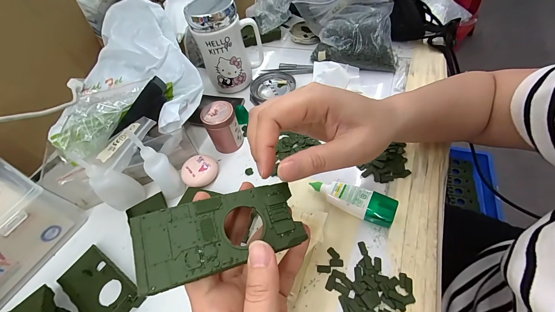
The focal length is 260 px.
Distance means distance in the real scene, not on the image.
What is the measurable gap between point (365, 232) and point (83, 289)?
321 mm

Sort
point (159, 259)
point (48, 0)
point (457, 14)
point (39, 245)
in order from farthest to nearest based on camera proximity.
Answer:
point (457, 14)
point (48, 0)
point (39, 245)
point (159, 259)

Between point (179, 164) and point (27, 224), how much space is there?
172 millimetres

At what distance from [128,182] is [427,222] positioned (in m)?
0.36

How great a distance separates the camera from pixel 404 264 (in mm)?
263

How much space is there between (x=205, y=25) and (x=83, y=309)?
0.38 m

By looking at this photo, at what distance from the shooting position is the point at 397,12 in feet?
1.56

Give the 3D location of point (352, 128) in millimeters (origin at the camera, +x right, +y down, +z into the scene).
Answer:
(55, -20, 187)

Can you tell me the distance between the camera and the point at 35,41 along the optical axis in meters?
0.42

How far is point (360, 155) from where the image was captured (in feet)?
0.60

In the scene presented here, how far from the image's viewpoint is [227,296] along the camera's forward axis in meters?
0.16

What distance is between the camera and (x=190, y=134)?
417 millimetres

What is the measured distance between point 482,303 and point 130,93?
49.6 centimetres

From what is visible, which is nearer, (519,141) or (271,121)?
(271,121)

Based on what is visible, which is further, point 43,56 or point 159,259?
point 43,56

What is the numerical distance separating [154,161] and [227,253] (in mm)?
199

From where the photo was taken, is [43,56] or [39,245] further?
[43,56]

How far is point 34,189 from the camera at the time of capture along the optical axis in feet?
0.93

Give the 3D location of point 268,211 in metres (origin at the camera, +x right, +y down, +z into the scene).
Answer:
(-0.006, 0.039, 0.177)

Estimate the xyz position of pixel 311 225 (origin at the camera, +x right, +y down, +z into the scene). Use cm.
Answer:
(3.6, 7.1, 26.4)

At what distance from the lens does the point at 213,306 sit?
0.15 metres

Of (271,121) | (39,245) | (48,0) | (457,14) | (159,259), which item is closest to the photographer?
(159,259)

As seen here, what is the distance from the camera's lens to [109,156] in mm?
290
